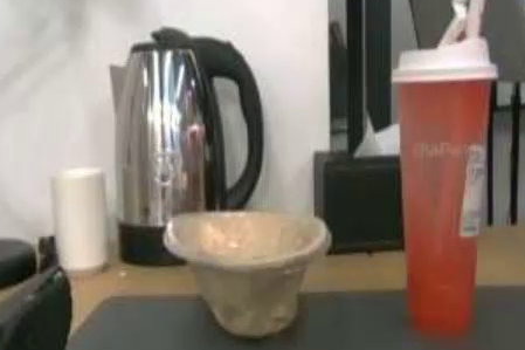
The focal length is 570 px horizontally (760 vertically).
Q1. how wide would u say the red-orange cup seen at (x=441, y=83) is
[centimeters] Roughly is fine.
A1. 7 cm.

